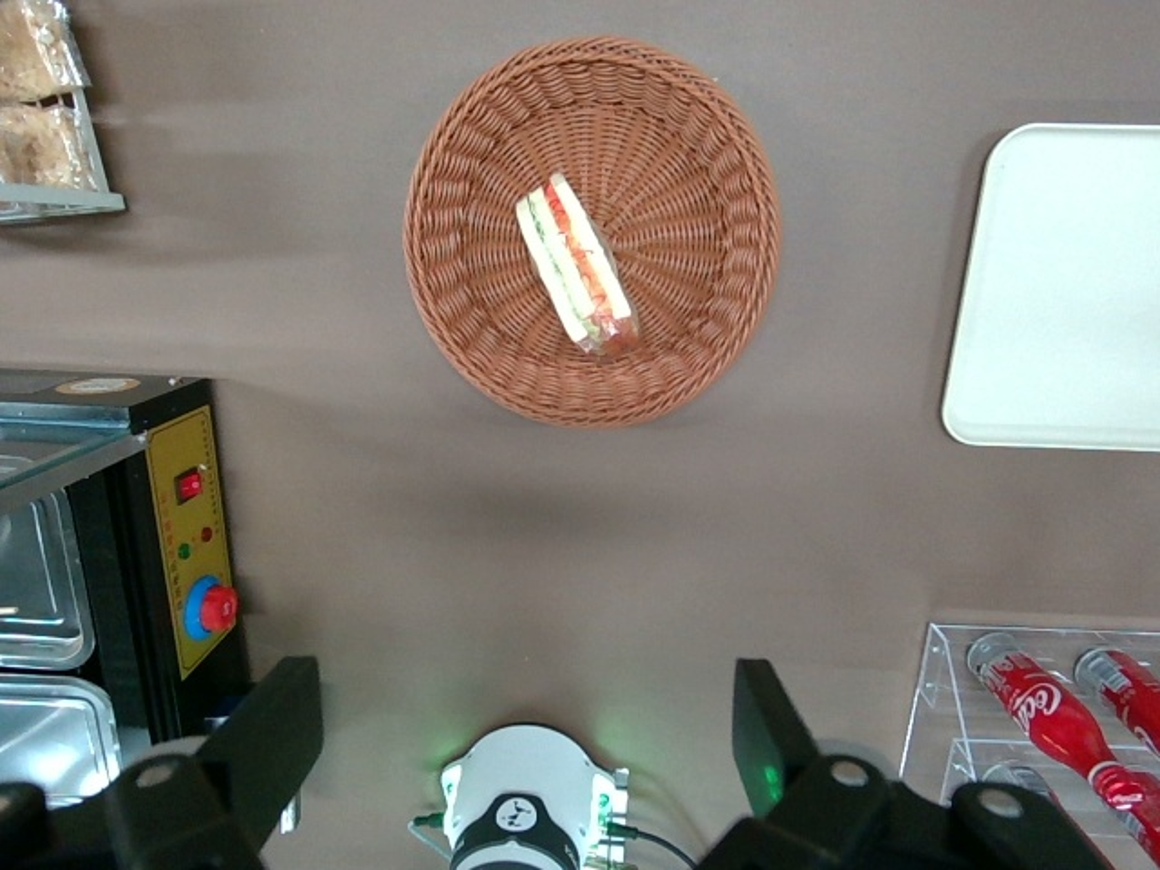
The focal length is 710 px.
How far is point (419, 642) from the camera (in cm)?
72.9
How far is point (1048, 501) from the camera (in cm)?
65.0
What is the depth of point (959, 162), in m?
0.568
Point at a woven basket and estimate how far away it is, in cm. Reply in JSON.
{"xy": [662, 158], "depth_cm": 56.7}
